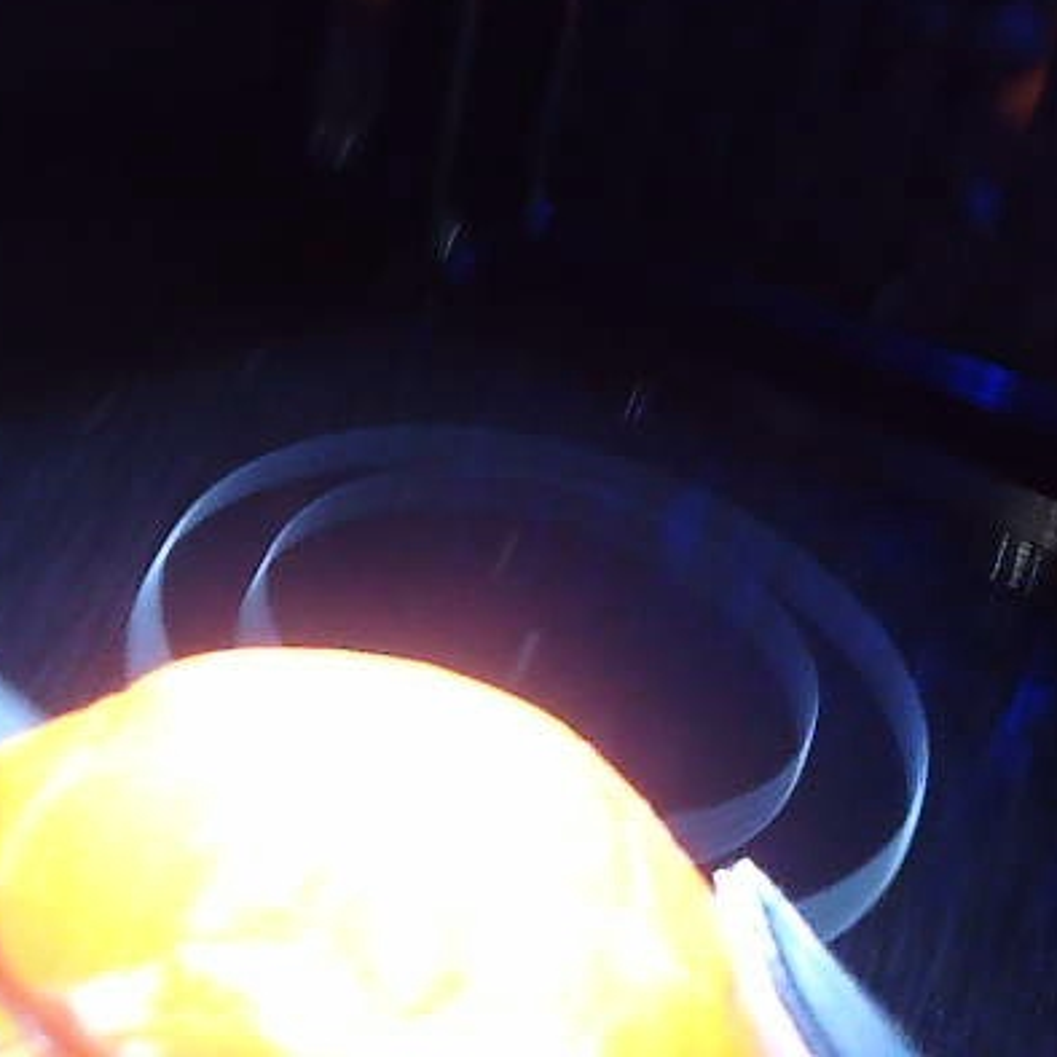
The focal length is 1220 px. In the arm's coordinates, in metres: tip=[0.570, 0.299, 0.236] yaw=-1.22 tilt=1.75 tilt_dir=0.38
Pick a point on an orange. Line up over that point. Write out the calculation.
Orange: pixel (309, 870)
Where the gripper would land: (290, 883)
Error right in the image ≈ 0.001 m
Error up in the image ≈ -0.018 m
Image right, in the arm's axes = (cos(yaw), sin(yaw)) = (cos(-1.22), sin(-1.22)) = (0.344, -0.939)
Image up, in the arm's axes = (-sin(yaw), cos(yaw)) = (0.939, 0.344)
Move = error right × image right + error up × image up = 0.001 × (0.344, -0.939) + (-0.018) × (0.939, 0.344) = (-0.017, -0.007) m
Goal = tip + move = (0.570, 0.299) + (-0.017, -0.007) = (0.553, 0.292) m
Length of the move = √((-0.017)² + (-0.007)²) = 0.018 m
Already lined up (within 0.02 m)? 0.018 < 0.02, so yes
